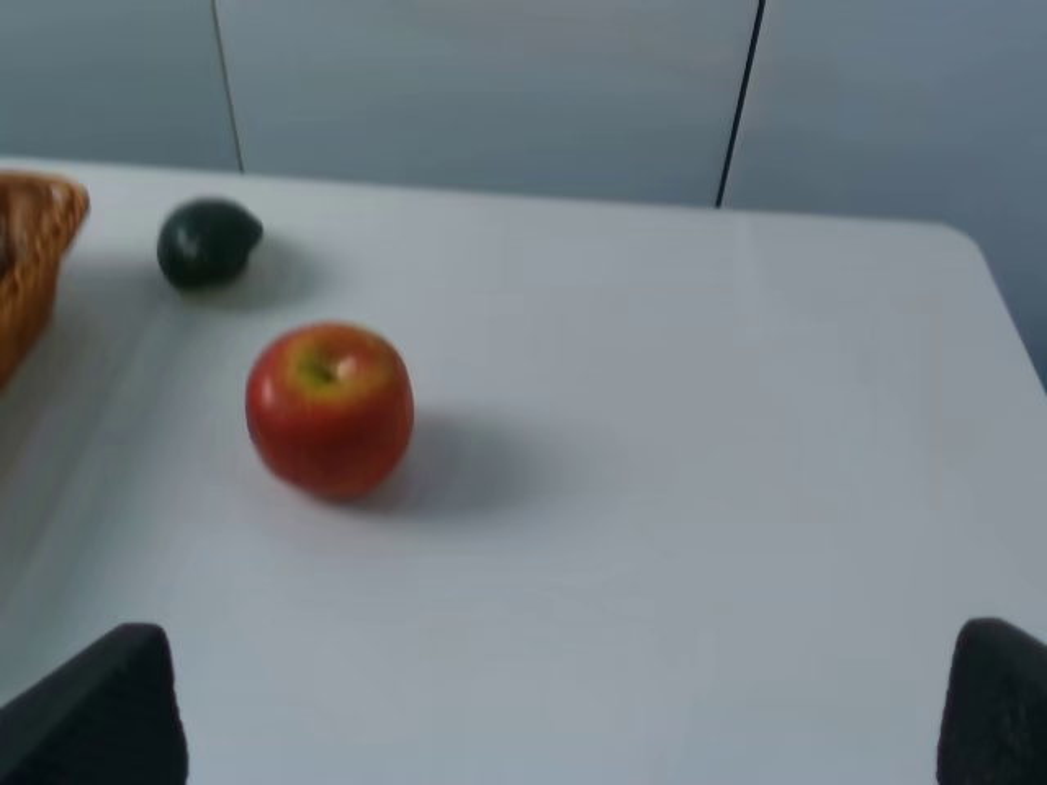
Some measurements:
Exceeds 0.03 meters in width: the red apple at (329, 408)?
Yes.
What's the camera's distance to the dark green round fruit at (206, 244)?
That's 59.0 centimeters.
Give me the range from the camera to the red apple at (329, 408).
It's 44.6 centimeters away.
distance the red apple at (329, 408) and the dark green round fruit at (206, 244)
Somewhere around 19.9 centimeters.
